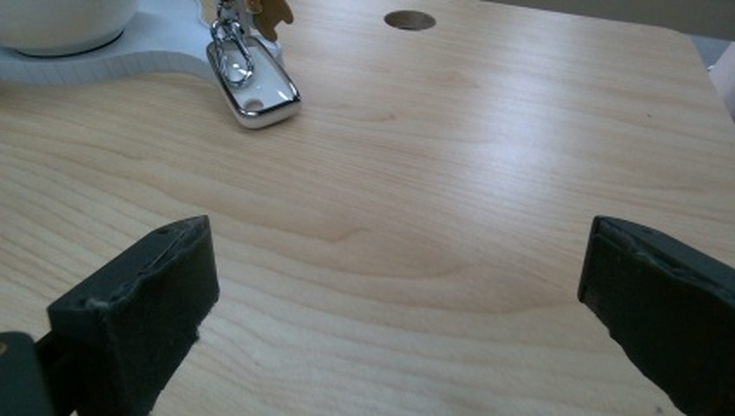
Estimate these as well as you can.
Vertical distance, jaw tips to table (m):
0.053
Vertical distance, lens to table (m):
0.140
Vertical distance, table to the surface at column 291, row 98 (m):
0.016
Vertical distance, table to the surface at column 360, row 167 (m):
0.000
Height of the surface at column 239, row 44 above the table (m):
0.032
